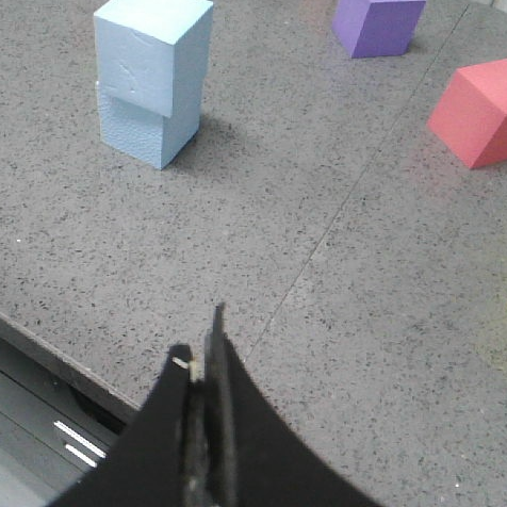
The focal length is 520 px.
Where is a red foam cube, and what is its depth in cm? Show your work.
Location: (484, 117)
Opposite edges: (473, 65), (497, 161)
Apparent size = √((497 - 473)² + (161 - 65)²) = 99 px
Physical size ≈ 8.4 cm
Depth = focal length · physical size / apparent size = 520 · 8.4 / 99 = 44.1 cm
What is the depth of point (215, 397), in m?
0.091
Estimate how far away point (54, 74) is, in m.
0.488
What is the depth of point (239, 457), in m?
0.072
